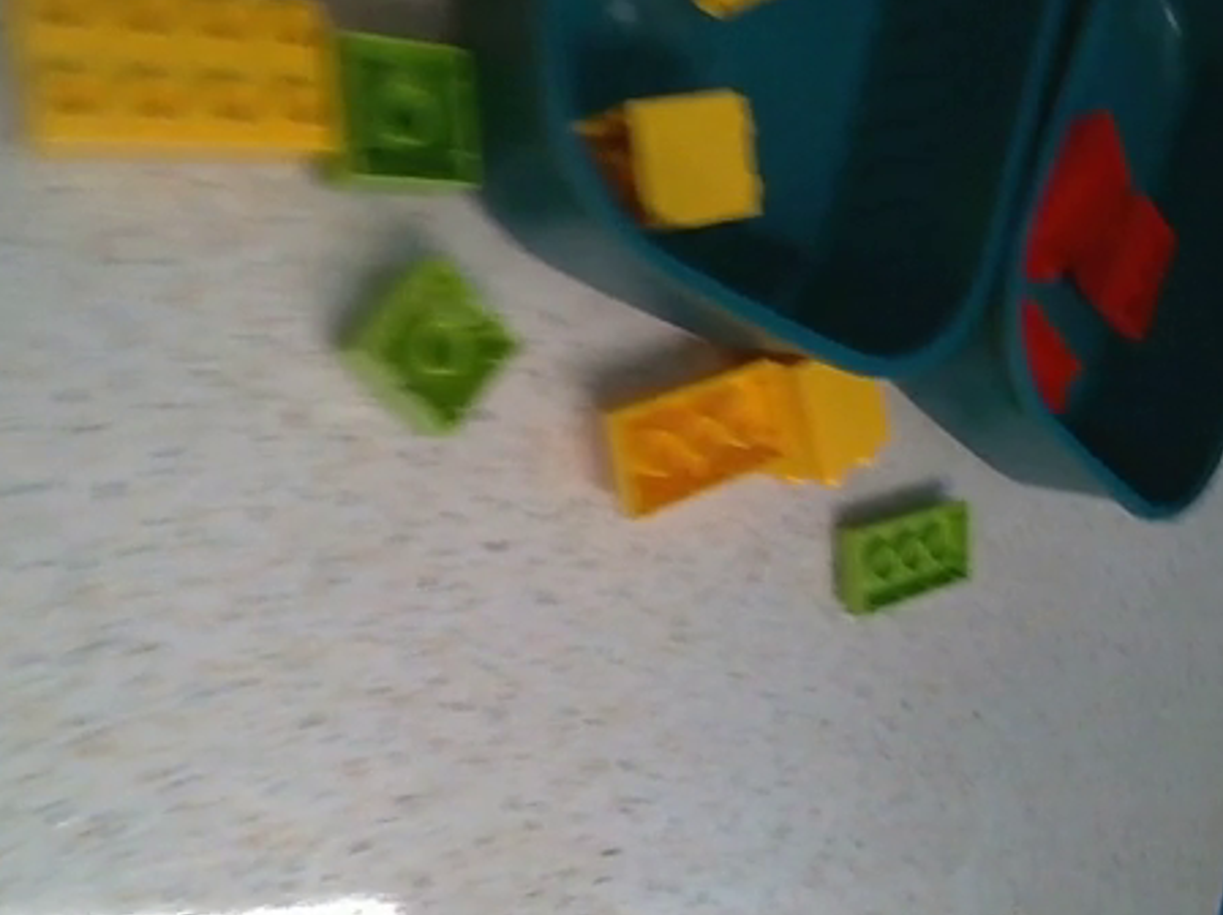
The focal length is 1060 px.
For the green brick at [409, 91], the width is 32 mm.
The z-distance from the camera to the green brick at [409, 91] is 245 mm.
